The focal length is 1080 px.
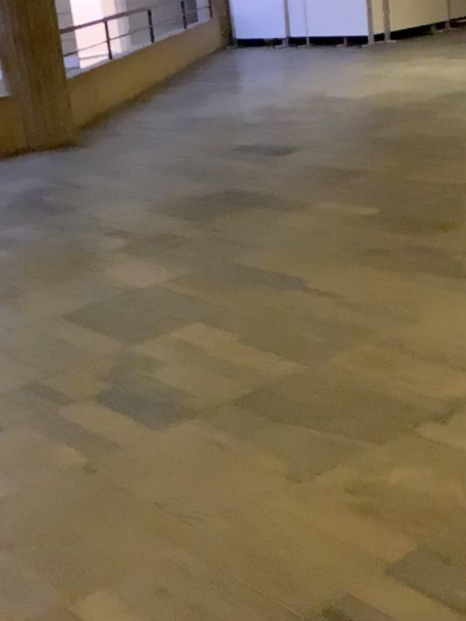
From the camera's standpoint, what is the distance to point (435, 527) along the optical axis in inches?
108

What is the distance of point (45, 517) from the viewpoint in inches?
118

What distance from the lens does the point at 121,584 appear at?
265 centimetres

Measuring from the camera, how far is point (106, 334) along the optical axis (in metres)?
4.36

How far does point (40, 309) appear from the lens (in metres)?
4.77

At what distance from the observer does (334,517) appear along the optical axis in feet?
9.34

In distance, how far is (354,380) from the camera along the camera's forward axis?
3690 millimetres

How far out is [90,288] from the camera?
16.3 feet
